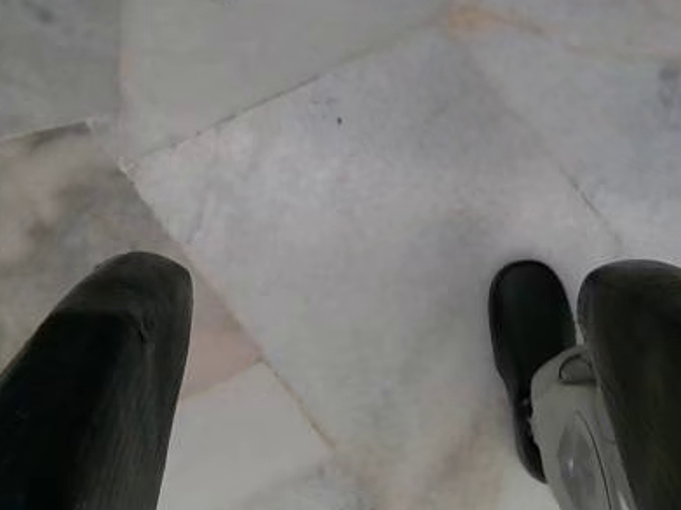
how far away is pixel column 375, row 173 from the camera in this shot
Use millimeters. I'd say 653 mm.
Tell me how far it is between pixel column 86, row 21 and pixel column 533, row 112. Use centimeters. ~43.5 cm
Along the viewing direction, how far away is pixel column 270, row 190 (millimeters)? Pixel column 270, row 190 sits about 668 mm away.
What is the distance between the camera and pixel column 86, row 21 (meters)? Approximately 0.687 m.
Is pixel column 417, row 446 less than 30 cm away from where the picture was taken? no
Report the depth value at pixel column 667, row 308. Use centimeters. 8.2 cm from the camera.
